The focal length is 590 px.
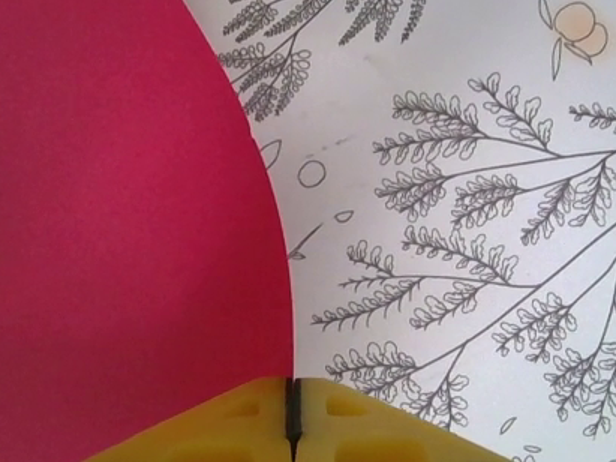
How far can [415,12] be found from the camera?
0.425 feet

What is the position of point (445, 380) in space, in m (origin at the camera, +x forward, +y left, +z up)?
(0.136, -0.031, -0.034)

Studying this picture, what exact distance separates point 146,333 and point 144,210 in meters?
0.027

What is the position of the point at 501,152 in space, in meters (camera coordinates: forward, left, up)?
(0.133, -0.044, 0.018)

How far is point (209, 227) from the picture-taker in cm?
12.7

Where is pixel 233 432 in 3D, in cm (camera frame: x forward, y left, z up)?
(7.4, 0.9, -2.5)

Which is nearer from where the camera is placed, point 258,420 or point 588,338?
point 258,420

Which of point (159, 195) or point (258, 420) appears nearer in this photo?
point (258, 420)

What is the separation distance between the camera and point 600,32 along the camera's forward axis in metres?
0.133

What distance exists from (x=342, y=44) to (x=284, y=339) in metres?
0.067

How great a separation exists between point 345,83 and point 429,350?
0.063 meters

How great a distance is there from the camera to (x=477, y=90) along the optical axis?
0.432ft

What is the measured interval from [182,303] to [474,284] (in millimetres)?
65

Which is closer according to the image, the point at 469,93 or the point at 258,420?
the point at 258,420

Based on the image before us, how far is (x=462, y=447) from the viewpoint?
0.070 m

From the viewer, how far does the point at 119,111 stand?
0.122 metres

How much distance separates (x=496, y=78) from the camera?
13.2cm

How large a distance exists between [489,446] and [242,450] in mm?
85

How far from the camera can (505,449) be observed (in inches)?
5.42

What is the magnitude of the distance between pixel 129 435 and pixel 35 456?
0.021 m

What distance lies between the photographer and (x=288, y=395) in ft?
0.277
